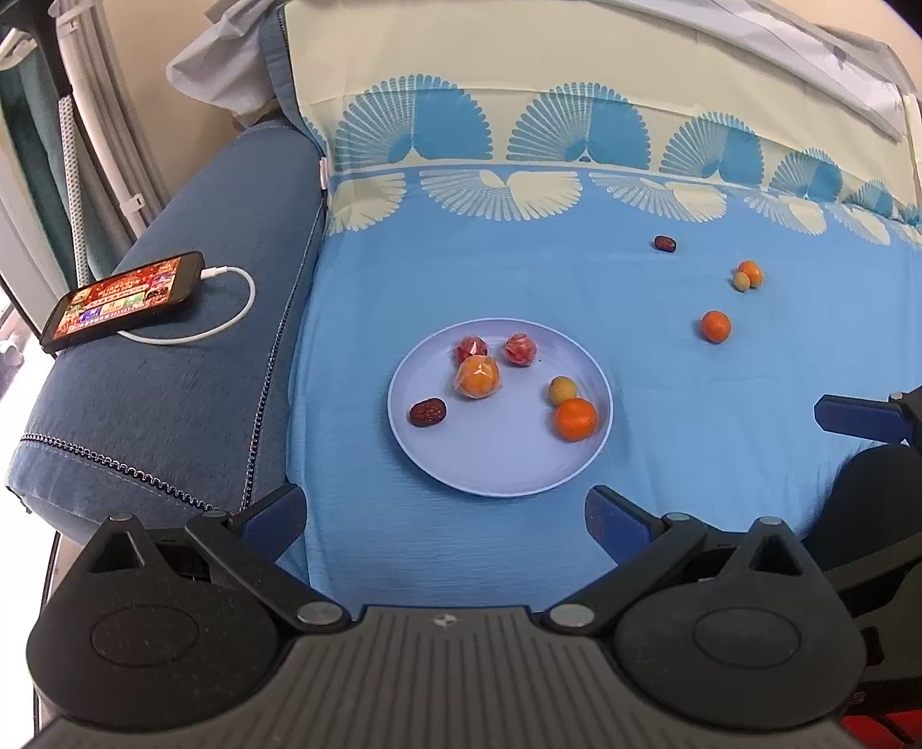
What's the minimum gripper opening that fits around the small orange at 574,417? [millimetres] 38 mm
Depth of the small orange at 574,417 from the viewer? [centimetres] 35.5 cm
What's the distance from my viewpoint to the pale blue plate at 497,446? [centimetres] 36.8 cm
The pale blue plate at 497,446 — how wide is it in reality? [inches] 7.9 in
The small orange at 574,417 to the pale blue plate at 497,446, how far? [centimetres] 7.1 cm
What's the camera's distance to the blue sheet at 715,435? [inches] 14.0 in
